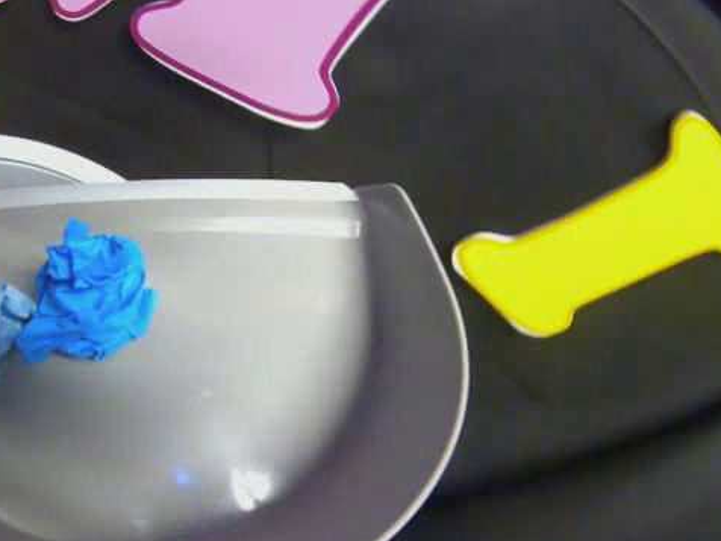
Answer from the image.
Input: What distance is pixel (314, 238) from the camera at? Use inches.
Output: 7.4 inches.
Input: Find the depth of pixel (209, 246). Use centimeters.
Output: 17.0 centimeters.
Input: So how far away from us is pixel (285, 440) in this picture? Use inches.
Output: 5.8 inches.
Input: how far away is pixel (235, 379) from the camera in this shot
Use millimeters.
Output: 153 millimeters.
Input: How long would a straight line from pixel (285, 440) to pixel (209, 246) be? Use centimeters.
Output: 8.2 centimeters.
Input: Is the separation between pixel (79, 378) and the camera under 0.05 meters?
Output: Nope.
